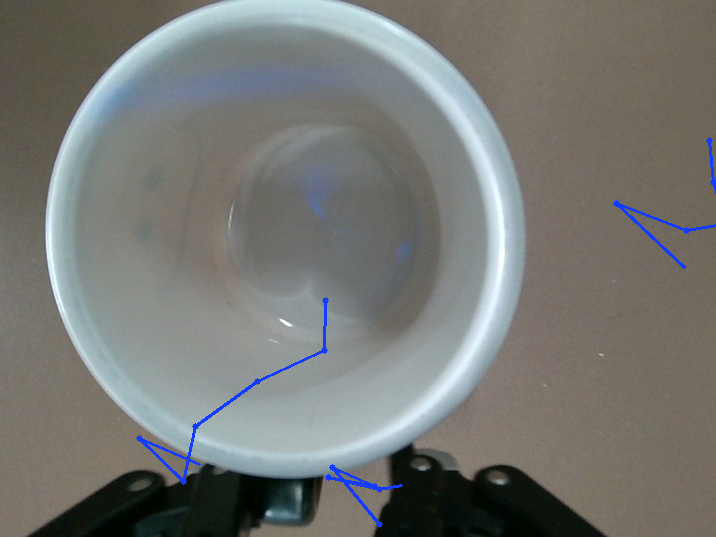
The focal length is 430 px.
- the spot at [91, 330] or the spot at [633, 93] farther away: The spot at [633, 93]
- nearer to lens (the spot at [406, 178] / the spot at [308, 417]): The spot at [308, 417]
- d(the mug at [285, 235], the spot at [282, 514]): 9.7 centimeters
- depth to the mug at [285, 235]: 16.9 centimeters
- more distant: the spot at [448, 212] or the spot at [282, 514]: The spot at [448, 212]
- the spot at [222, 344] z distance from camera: 12.5 centimeters
